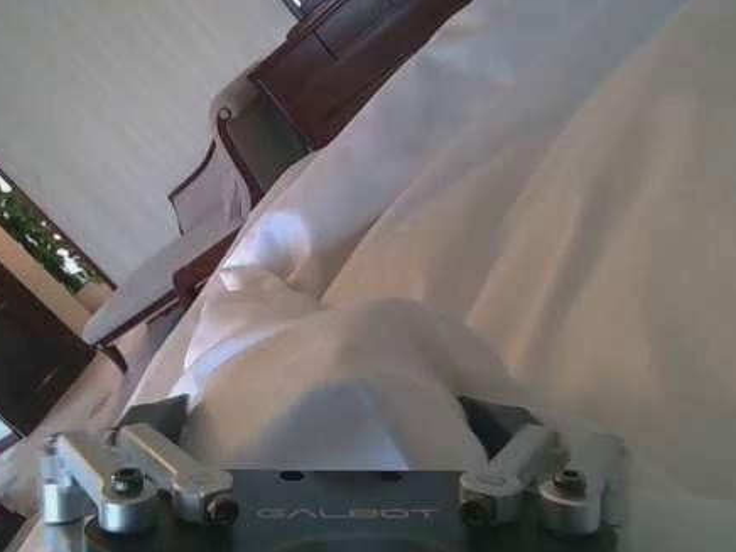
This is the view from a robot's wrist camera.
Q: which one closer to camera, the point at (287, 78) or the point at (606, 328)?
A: point at (606, 328)
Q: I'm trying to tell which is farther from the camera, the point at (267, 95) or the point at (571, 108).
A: point at (267, 95)
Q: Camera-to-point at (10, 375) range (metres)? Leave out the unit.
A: 4.54
